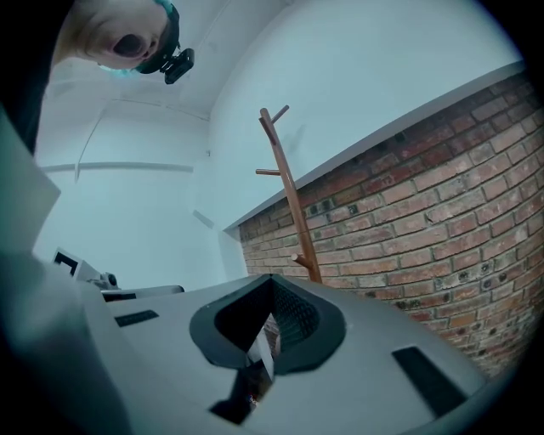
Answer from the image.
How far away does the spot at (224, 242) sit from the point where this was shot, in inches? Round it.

42 inches

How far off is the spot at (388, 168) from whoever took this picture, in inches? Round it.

14 inches

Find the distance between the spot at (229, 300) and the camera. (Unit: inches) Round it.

2 inches

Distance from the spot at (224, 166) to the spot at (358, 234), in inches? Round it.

41 inches

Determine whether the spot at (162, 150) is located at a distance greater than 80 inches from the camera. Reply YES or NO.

NO

